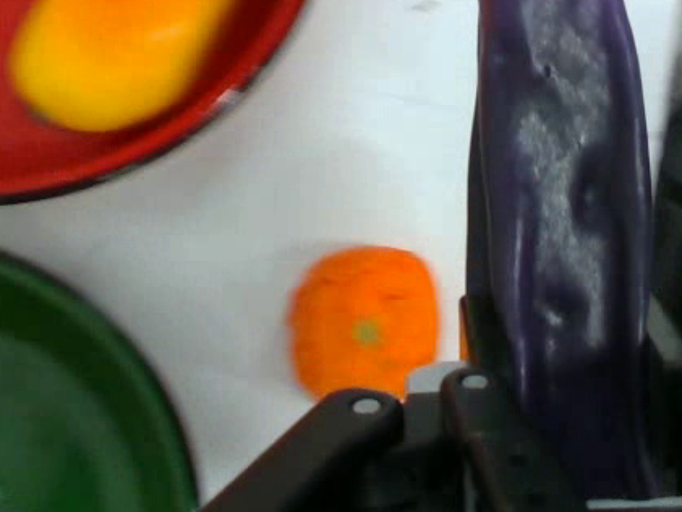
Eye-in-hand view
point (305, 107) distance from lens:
15.1 inches
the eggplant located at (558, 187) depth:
6.8 inches
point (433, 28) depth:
15.3 inches
